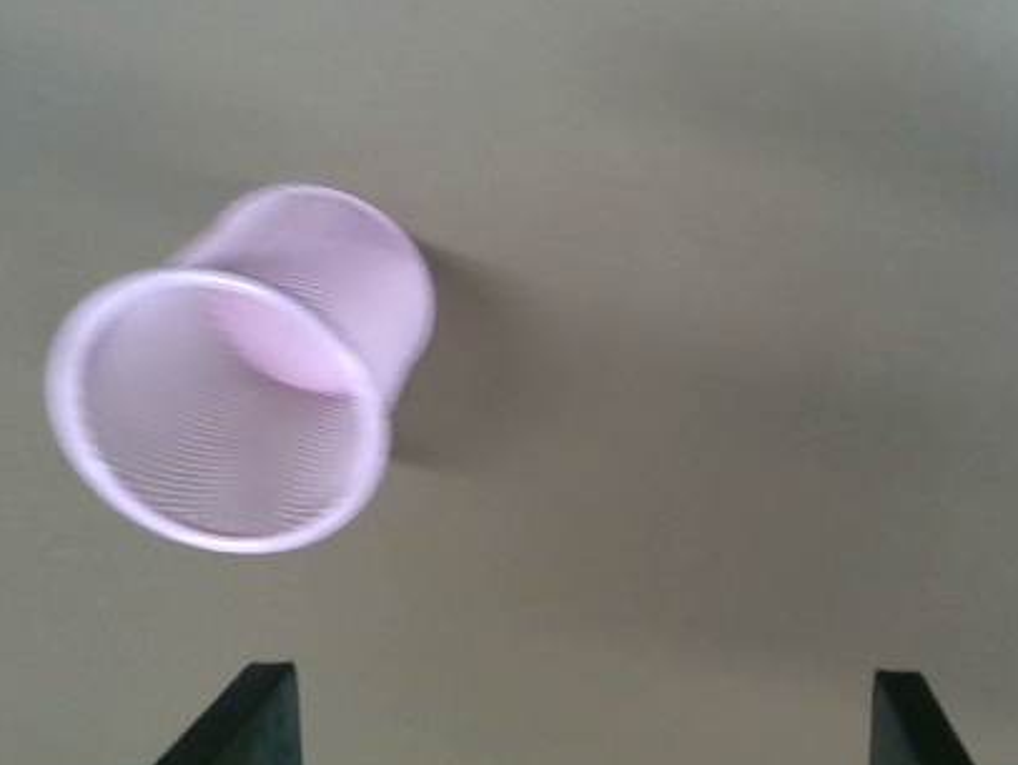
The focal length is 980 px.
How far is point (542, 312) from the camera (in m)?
0.36
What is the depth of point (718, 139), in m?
0.33
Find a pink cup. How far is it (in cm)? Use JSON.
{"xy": [229, 377], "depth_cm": 34.6}
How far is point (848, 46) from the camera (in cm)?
32.0
